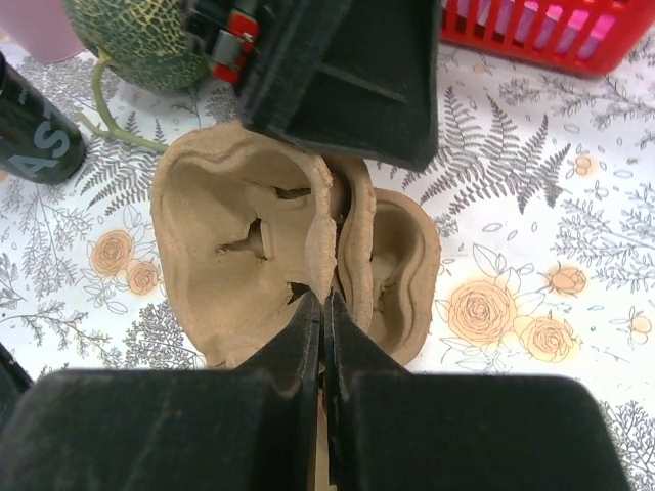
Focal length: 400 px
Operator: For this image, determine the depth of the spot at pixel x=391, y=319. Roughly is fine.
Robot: It's 22 cm away.
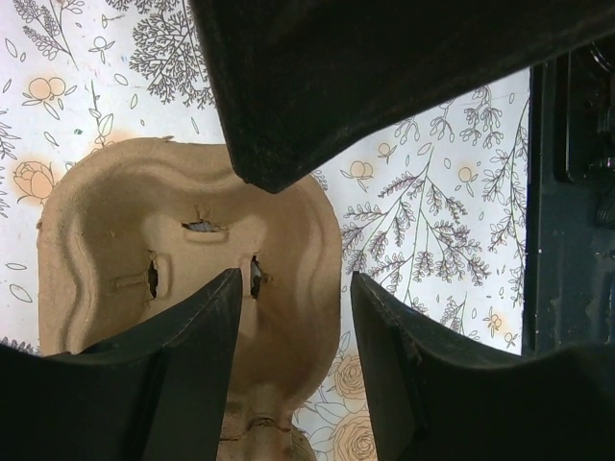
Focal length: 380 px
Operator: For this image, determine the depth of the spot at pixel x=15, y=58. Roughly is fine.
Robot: It's 18 cm away.
